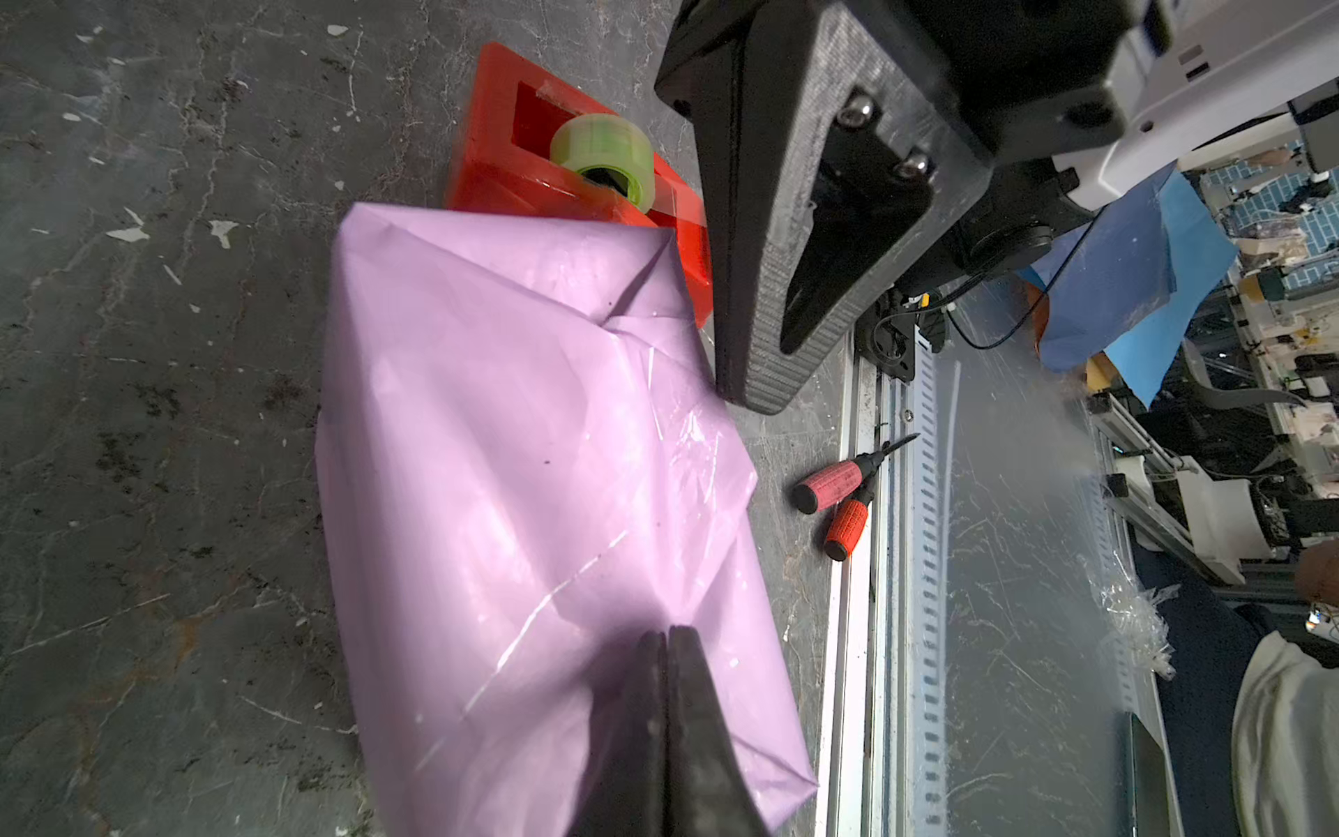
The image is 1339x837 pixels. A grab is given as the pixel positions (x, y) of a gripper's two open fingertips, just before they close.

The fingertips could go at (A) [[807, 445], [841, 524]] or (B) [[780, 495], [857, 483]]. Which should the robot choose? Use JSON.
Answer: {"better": "B", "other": "blocked"}

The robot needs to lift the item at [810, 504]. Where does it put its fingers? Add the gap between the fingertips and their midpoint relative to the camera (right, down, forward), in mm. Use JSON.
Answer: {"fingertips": [[788, 467], [810, 531]], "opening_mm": 42, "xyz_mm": [86, 62, 307]}

